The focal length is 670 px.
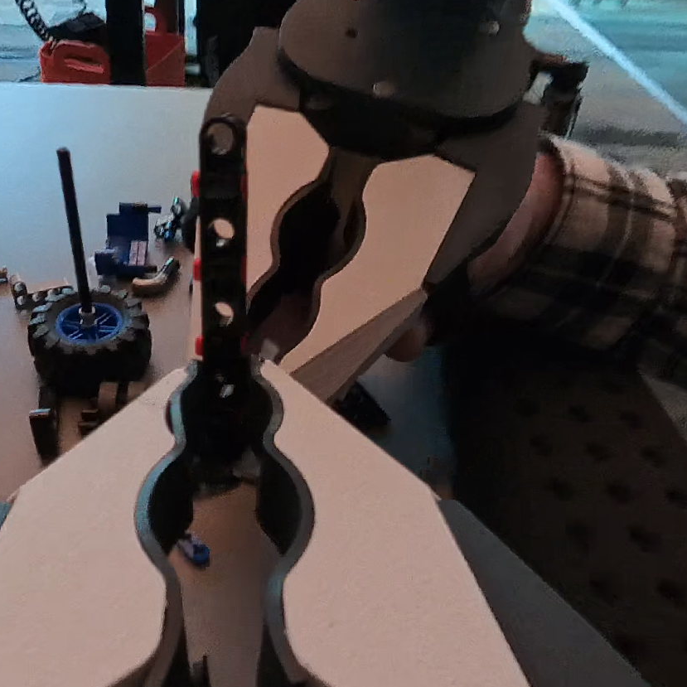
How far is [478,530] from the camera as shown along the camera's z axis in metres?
0.091

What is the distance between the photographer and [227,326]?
126 millimetres

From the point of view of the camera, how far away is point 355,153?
214 millimetres

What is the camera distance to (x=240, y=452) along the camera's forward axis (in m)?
0.138

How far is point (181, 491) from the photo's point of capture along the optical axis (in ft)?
0.325

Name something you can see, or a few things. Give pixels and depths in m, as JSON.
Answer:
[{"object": "black holed beam", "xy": [220, 248], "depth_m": 0.125}]

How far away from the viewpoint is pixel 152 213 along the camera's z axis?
0.387 m

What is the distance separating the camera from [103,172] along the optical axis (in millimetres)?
457

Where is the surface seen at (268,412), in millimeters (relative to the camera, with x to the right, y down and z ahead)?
(-14, 13, 116)

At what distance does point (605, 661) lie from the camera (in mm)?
74
